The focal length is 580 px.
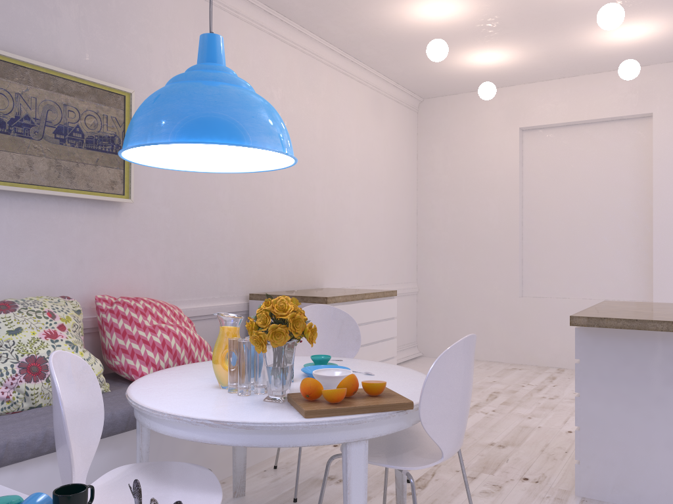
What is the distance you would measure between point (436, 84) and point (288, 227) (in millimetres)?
2611

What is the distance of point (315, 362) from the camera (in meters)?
2.44

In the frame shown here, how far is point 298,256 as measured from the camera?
4705 millimetres

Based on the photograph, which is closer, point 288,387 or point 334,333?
point 288,387

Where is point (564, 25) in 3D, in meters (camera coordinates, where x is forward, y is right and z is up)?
(4.57, 1.79, 1.78)

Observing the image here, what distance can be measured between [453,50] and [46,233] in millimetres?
3735

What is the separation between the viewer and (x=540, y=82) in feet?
19.7

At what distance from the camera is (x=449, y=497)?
267 centimetres

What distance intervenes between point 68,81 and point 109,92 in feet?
0.78

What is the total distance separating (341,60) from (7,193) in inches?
130

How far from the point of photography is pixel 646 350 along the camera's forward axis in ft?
8.37

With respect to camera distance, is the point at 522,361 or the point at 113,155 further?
the point at 522,361

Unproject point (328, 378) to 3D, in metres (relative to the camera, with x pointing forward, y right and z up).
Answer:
(2.04, -0.03, -0.44)

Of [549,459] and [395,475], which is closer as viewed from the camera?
[395,475]

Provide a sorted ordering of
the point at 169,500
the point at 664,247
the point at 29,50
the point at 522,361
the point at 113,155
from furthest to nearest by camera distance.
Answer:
the point at 522,361 > the point at 664,247 > the point at 113,155 > the point at 29,50 > the point at 169,500

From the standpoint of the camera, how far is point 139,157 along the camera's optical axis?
6.49 ft

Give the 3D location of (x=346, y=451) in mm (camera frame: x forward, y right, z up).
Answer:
(1719, 28, -588)

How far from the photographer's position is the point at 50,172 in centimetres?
283

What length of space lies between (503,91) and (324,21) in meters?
2.51

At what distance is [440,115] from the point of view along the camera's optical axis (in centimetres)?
657

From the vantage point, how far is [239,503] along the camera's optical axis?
2.60 m

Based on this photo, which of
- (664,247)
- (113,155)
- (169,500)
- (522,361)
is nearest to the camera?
(169,500)

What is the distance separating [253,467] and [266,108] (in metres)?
2.02
